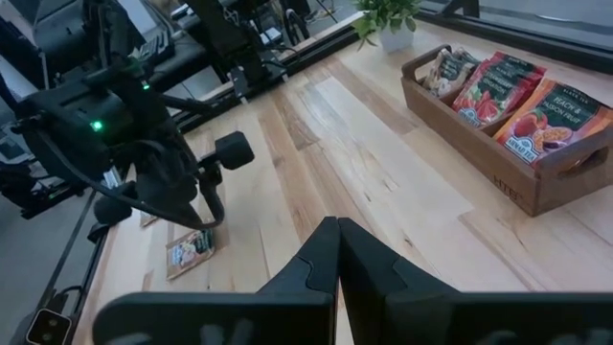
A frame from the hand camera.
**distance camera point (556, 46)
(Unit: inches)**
15.7 in

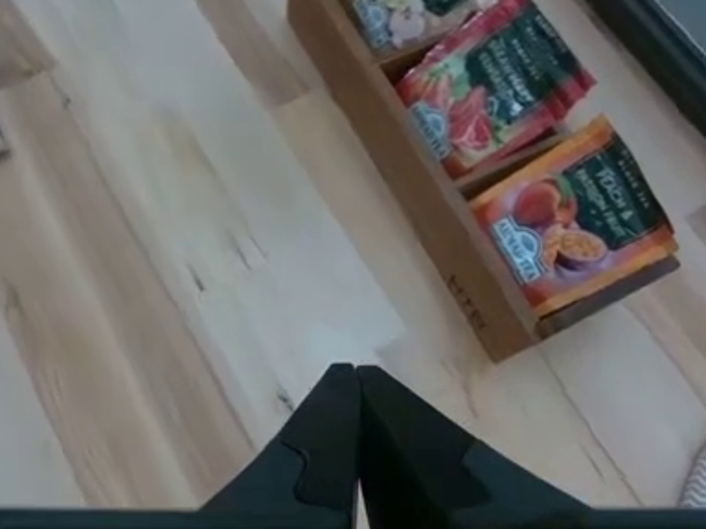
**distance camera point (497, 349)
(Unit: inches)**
11.9 in

